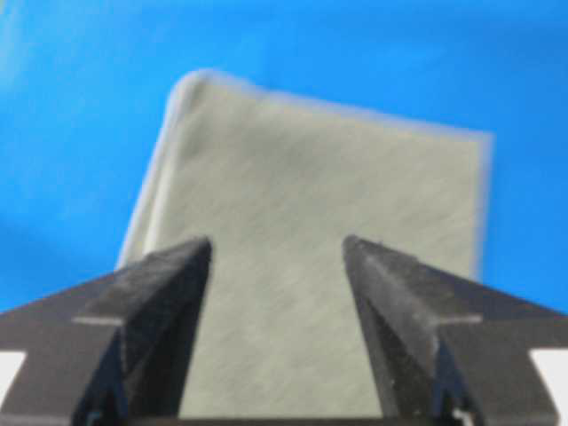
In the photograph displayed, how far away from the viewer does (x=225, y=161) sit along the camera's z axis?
431 mm

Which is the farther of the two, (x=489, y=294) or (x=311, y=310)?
(x=311, y=310)

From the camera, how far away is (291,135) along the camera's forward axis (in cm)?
44.6

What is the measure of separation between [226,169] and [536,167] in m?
0.25

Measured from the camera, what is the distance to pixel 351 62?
1.576ft

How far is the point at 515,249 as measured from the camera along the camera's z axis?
442 mm

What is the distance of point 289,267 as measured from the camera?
0.41 m

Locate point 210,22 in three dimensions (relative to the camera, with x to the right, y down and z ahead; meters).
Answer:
(-0.057, -0.163, 0.474)

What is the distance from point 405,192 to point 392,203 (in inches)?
0.58

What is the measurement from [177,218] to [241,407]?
0.449 feet

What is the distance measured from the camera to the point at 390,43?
493mm

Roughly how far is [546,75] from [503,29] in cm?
5.7

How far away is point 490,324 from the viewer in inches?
3.28

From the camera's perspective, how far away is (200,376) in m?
0.38

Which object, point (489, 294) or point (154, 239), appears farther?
point (154, 239)

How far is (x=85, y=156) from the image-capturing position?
41.7cm

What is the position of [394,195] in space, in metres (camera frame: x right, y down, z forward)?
(0.087, -0.020, 0.440)

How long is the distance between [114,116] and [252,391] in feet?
0.73

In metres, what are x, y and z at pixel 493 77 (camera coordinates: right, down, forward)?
(0.183, -0.124, 0.496)

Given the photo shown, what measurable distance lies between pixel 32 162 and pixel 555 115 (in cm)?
42.0
